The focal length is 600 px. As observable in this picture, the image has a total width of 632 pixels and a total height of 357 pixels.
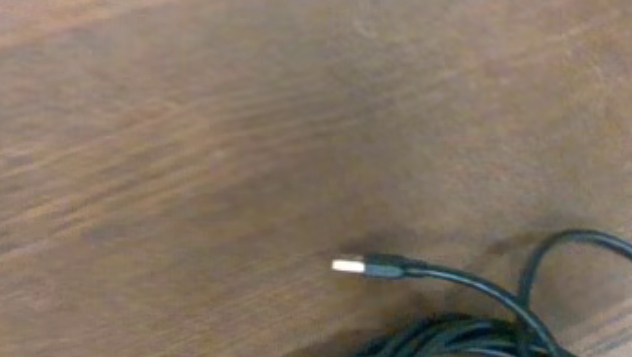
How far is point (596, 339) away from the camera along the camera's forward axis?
28.4cm

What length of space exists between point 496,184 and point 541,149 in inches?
1.43

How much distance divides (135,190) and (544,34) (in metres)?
0.252

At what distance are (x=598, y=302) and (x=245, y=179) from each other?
18.7 cm

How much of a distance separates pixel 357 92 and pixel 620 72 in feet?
0.540

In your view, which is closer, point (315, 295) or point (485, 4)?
point (315, 295)

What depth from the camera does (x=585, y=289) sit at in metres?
0.294

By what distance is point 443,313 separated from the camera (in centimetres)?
27.6

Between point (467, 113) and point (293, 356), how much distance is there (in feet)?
0.533

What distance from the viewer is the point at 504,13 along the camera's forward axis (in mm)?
362

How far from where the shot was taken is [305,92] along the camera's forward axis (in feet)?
1.041

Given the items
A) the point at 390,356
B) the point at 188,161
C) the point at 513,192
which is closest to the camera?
the point at 390,356

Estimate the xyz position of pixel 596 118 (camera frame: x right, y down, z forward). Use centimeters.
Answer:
(16.0, -3.4, 34.0)

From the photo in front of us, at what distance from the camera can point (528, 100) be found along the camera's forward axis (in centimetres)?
33.8

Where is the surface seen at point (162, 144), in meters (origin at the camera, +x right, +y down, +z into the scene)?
(-0.074, -0.016, 0.293)

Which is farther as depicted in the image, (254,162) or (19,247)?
(254,162)

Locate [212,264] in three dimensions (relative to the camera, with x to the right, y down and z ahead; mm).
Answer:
(-47, 39, 271)

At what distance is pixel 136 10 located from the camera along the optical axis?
32.2 centimetres

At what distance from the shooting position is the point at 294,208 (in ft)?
0.948

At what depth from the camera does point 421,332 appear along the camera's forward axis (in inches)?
10.31

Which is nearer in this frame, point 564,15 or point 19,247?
point 19,247

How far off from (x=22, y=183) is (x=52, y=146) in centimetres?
2.2

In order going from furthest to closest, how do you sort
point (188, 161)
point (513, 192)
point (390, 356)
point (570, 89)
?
1. point (570, 89)
2. point (513, 192)
3. point (188, 161)
4. point (390, 356)
